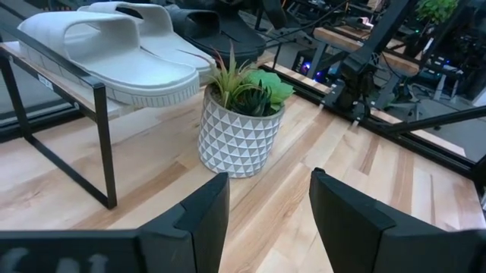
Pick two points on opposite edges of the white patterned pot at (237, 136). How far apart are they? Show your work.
Actual size: about 12.5 cm
Edge pixels: (199, 124), (271, 147)
Size in the image = sqrt((271 - 199)^2 + (147 - 124)^2) = 76 px
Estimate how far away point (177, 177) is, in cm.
39.6
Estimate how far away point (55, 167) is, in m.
0.35
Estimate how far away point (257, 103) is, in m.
0.35
